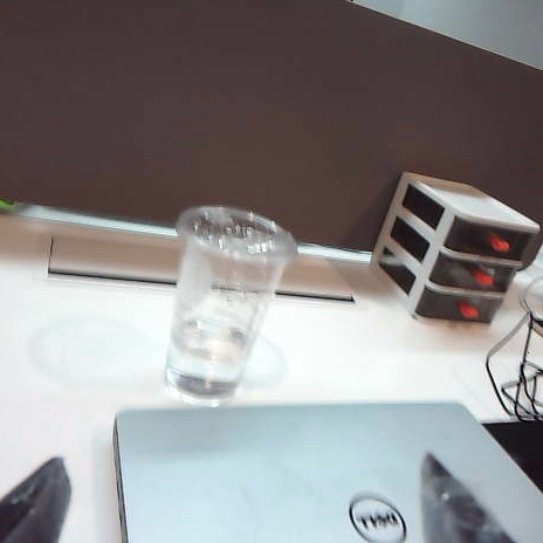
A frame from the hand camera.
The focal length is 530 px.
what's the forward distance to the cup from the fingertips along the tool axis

About 26.8 centimeters.

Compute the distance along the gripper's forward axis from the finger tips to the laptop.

About 19.3 centimeters.

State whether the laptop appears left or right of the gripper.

Right.

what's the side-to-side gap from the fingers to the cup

Left by 4.6 centimeters.

